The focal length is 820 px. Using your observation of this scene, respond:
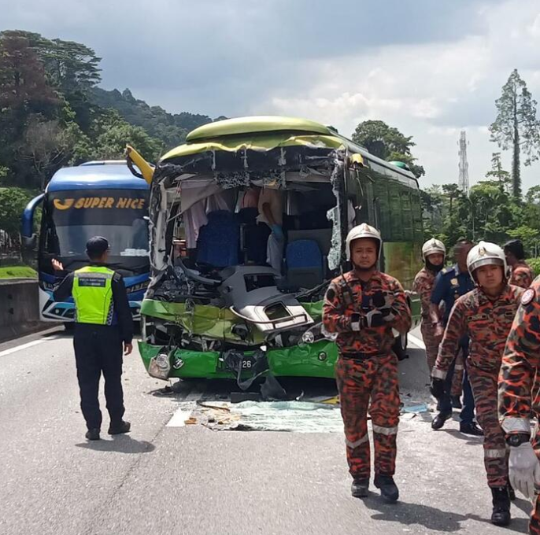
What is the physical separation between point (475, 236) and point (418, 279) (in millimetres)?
33389

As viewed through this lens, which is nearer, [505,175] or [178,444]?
[178,444]

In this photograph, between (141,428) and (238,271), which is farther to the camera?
(238,271)

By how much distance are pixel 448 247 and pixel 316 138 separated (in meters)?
31.7

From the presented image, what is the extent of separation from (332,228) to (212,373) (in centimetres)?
223

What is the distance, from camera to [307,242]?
34.9ft

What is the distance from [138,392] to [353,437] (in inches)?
187

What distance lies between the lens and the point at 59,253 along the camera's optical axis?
16109 mm

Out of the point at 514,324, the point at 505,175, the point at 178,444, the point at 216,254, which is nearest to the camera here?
the point at 514,324

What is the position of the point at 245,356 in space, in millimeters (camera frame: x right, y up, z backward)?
(-275, -1016, -9375)

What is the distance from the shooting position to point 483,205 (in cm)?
4247

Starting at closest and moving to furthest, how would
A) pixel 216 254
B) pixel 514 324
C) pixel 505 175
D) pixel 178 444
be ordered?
1. pixel 514 324
2. pixel 178 444
3. pixel 216 254
4. pixel 505 175

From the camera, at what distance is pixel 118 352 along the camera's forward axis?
7.70 m

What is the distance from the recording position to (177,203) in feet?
35.0

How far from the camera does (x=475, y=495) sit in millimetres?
5789

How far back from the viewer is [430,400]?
30.7 feet

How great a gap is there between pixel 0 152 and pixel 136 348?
6788 centimetres

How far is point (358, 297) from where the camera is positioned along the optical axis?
19.2ft

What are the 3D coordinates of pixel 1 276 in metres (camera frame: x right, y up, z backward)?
(-14.56, -0.49, -44.38)

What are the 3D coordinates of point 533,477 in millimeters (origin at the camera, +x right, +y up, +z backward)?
(1028, -822, -3191)

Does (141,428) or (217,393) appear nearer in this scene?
(141,428)

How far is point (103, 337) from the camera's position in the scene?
25.1ft

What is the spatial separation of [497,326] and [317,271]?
4932 millimetres
